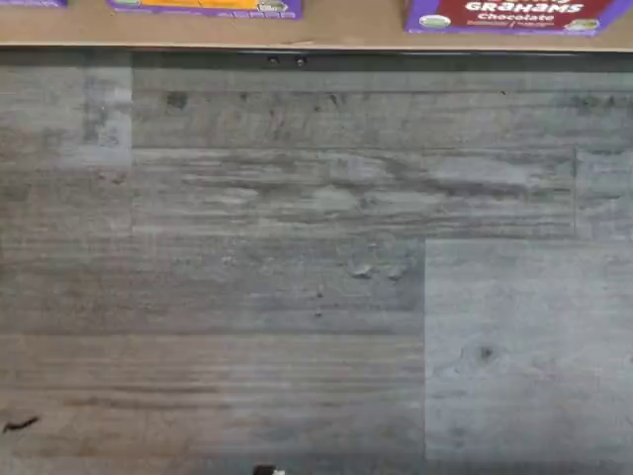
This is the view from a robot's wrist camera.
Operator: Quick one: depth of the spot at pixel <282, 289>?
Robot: 50.5 cm
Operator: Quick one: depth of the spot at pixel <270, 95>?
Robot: 50.6 cm
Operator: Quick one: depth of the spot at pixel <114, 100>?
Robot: 50.8 cm
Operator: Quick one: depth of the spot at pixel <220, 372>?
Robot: 50.6 cm
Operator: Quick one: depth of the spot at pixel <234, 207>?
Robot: 50.6 cm
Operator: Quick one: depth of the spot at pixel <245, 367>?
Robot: 50.6 cm
